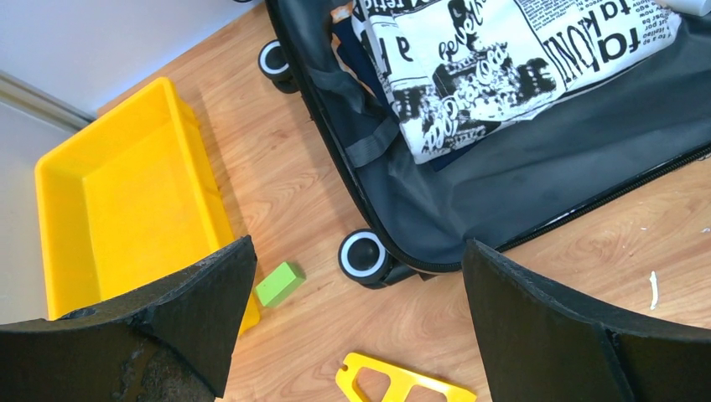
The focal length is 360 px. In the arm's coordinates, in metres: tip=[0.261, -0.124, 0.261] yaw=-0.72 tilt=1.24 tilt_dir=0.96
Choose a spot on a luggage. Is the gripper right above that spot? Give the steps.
Luggage: at (558, 163)
Where the gripper would land: (434, 295)
Offset right in the picture: about 0.122 m
Offset up in the picture: about 0.106 m
Picture right, in the arm's axes = (cos(yaw), sin(yaw)) = (cos(-0.72), sin(-0.72)) = (0.752, -0.659)
Picture up, in the arm's axes = (-sin(yaw), cos(yaw)) = (0.659, 0.752)
Move = offset right * picture right + offset up * picture up = 0.122 * (0.752, -0.659) + 0.106 * (0.659, 0.752) = (0.162, -0.001) m
Goal = tip + move = (0.261, -0.124) + (0.162, -0.001) = (0.423, -0.125) m
Distance to move = sqrt(0.162^2 + (-0.001)^2) = 0.162 m
Lined up (within 0.02 m)? 0.162 >= 0.02, so no
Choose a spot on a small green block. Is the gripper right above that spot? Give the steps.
Small green block: at (285, 280)
Where the gripper would land: (434, 295)
Offset right in the picture: about -0.156 m
Offset up in the picture: about 0.017 m
Picture right, in the arm's axes = (cos(yaw), sin(yaw)) = (cos(-0.72), sin(-0.72)) = (0.752, -0.659)
Picture up, in the arm's axes = (-sin(yaw), cos(yaw)) = (0.659, 0.752)
Move = offset right * picture right + offset up * picture up = -0.156 * (0.752, -0.659) + 0.017 * (0.659, 0.752) = (-0.106, 0.116) m
Goal = tip + move = (0.261, -0.124) + (-0.106, 0.116) = (0.155, -0.008) m
Distance to move = sqrt((-0.106)^2 + 0.116^2) = 0.157 m
Lined up (within 0.02 m)? 0.157 >= 0.02, so no
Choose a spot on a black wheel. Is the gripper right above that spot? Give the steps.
Black wheel: at (369, 264)
Where the gripper would land: (434, 295)
Offset right in the picture: about -0.053 m
Offset up in the picture: about 0.025 m
Picture right, in the arm's axes = (cos(yaw), sin(yaw)) = (cos(-0.72), sin(-0.72)) = (0.752, -0.659)
Picture up, in the arm's axes = (-sin(yaw), cos(yaw)) = (0.659, 0.752)
Move = offset right * picture right + offset up * picture up = -0.053 * (0.752, -0.659) + 0.025 * (0.659, 0.752) = (-0.023, 0.054) m
Goal = tip + move = (0.261, -0.124) + (-0.023, 0.054) = (0.238, -0.070) m
Distance to move = sqrt((-0.023)^2 + 0.054^2) = 0.059 m
Lined up (within 0.02 m)? 0.059 >= 0.02, so no
